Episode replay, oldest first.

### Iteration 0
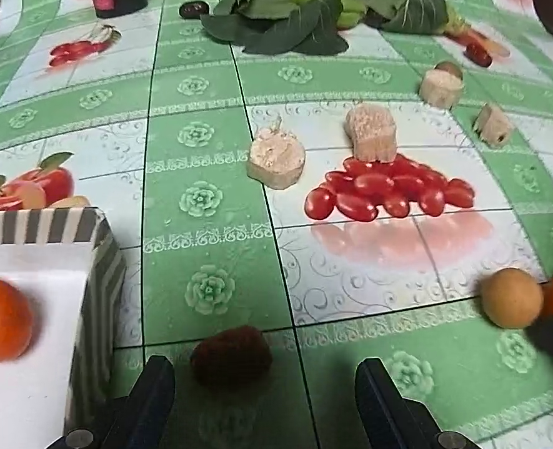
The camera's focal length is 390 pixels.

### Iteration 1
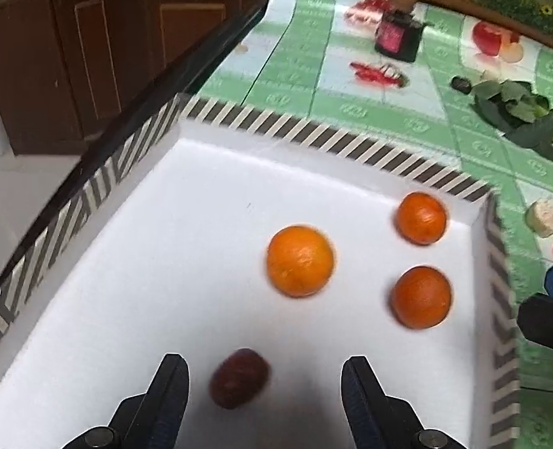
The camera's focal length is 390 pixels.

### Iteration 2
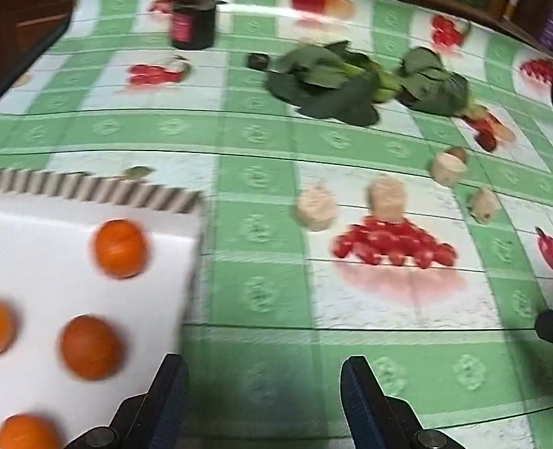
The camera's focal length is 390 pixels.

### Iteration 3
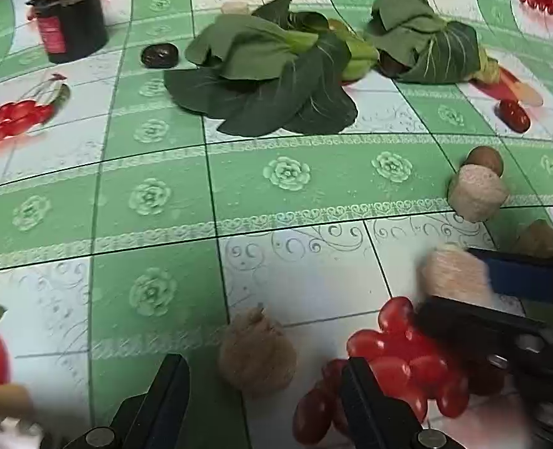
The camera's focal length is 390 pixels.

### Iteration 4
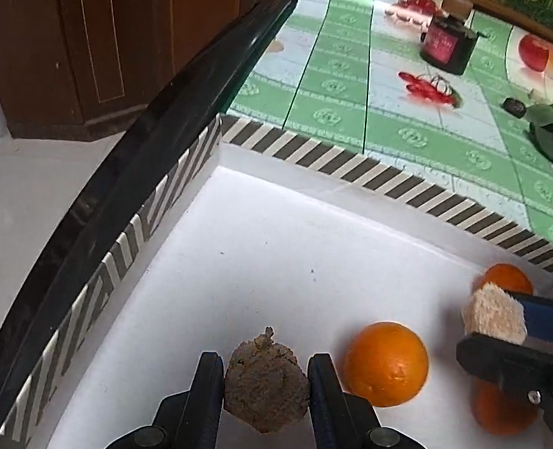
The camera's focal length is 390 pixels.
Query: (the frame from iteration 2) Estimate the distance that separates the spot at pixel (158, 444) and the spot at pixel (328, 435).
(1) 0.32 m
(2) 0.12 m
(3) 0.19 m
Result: 2
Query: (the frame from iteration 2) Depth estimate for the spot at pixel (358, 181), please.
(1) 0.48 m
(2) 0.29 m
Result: 2
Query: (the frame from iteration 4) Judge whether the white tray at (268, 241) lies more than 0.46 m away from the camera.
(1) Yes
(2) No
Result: 2
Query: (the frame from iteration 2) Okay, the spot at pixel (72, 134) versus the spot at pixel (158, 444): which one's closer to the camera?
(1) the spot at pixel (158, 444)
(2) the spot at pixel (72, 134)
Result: 1
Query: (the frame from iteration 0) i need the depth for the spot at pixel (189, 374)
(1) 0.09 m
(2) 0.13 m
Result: 2
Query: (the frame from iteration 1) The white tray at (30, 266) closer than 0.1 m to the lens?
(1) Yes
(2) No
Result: 2
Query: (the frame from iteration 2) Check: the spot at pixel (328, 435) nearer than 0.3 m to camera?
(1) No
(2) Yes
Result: 2
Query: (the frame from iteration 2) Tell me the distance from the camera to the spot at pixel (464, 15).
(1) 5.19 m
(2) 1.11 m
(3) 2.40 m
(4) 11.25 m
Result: 2
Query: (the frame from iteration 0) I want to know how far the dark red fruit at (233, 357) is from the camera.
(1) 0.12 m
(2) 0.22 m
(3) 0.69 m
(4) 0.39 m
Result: 1
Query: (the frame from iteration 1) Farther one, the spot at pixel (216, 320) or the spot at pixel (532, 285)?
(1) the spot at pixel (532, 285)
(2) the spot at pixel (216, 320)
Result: 1
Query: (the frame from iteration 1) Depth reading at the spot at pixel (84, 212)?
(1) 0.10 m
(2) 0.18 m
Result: 2
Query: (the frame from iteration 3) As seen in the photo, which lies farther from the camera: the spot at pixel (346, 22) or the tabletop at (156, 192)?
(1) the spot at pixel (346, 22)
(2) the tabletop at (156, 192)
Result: 1
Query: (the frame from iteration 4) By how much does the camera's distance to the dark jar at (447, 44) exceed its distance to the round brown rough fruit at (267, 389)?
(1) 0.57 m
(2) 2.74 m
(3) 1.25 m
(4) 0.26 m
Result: 4
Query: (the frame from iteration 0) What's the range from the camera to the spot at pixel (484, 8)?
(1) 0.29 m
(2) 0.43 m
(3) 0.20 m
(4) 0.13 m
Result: 2
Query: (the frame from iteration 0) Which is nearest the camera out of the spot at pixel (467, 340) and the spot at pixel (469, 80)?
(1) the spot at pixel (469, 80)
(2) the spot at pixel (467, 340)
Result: 2
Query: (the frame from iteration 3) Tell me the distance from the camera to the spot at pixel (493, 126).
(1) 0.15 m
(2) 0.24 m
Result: 2
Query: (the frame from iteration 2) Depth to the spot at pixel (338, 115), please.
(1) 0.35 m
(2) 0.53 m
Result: 1
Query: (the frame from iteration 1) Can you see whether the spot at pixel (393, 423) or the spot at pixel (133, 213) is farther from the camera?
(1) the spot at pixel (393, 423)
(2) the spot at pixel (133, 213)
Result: 2
